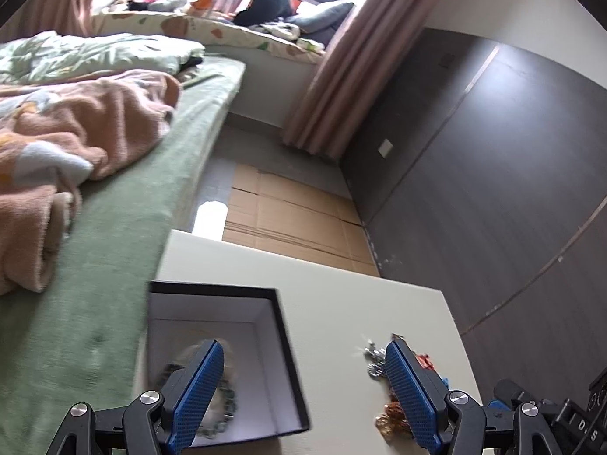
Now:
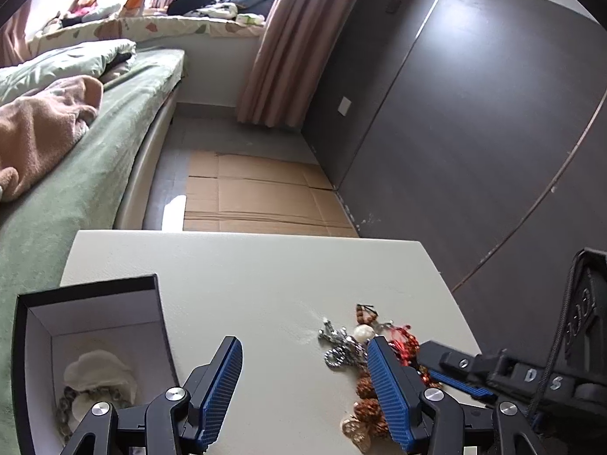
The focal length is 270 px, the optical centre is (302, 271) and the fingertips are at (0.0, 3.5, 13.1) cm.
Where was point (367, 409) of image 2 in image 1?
[397, 408]
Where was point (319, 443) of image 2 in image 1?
[359, 430]
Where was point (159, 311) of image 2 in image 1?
[276, 319]
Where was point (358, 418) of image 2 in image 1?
[389, 414]
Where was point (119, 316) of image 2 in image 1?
[223, 314]
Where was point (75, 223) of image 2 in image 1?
[165, 221]
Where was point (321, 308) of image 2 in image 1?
[367, 332]
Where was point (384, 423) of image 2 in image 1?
[406, 419]
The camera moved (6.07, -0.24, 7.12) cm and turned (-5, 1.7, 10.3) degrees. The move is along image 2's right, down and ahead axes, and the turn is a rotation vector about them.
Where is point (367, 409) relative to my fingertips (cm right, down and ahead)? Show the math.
Match in image 1: (397, 408)
Lens distortion: too large to triangulate
Depth ≈ 17.1 cm
Right of the camera ≈ 4.6 cm
Down from the camera ≈ 9.9 cm
From the fingertips = (right, down, depth) − fingertips = (4.6, 9.9, 17.1) − (0.0, 3.5, 13.1) = (4.6, 6.4, 4.0) cm
Between the fingers? no
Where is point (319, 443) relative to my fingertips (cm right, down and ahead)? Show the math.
Match in image 1: (359, 430)
Lens distortion: large, but it has little effect on this depth
With the camera's turn undone = (359, 430) rotated by (5, -1.7, -10.3) degrees = (372, 388)
Parallax in y = 388 − 443 = -55 px
Pixels from centre = 388 − 271 = 117 px
Depth = (focal length × move down − pixels from centre × move ahead) ÷ parallax = (270 × (-0.24) − 117 × 7.12) ÷ (-55) = (-64.8 − 833.04) ÷ (-55) = -897.84 ÷ (-55) = 16.3 cm
Right of the camera ≈ 1.2 cm
Down from the camera ≈ 12.2 cm
From the fingertips = (right, down, depth) − fingertips = (1.2, 12.2, 16.3) − (0.0, 3.5, 13.1) = (1.2, 8.7, 3.2) cm
Between the fingers? no
